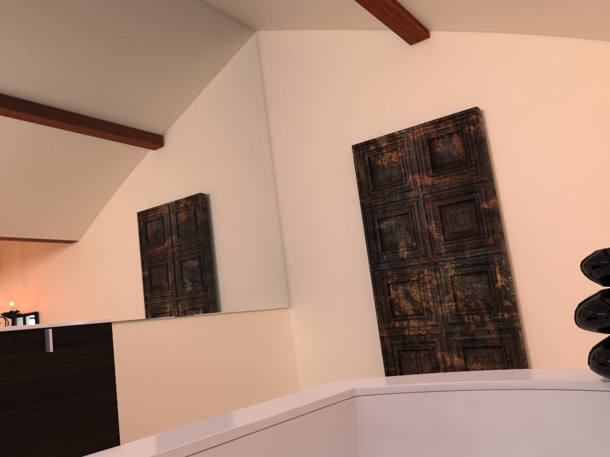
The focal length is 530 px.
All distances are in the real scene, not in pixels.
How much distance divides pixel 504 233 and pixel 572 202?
287mm

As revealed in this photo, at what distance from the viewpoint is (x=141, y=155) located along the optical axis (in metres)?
2.30

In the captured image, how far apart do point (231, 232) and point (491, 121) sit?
52.2 inches

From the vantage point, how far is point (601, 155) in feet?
6.78

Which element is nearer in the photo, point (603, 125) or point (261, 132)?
point (603, 125)

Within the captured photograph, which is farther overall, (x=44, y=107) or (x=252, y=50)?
(x=252, y=50)

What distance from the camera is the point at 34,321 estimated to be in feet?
5.87

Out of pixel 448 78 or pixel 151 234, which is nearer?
pixel 151 234

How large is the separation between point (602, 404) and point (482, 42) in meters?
2.00

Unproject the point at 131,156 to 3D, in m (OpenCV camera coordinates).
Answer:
(-0.74, -0.40, 2.25)

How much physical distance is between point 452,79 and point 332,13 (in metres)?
0.70

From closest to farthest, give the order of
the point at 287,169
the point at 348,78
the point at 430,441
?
the point at 430,441 → the point at 348,78 → the point at 287,169

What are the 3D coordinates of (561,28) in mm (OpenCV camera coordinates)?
(1022, -883, 2104)

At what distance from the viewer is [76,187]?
6.60 ft

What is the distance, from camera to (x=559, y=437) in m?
0.85

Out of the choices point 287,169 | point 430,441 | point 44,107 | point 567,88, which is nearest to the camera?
point 430,441

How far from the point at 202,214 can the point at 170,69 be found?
2.37ft

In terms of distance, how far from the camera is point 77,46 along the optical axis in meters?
2.16

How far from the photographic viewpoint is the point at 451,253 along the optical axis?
2346 mm

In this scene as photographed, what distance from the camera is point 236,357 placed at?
255 centimetres

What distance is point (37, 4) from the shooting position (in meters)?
2.06

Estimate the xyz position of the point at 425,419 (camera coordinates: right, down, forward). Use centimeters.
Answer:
(22, 31, 96)

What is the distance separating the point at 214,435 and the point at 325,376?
2119mm
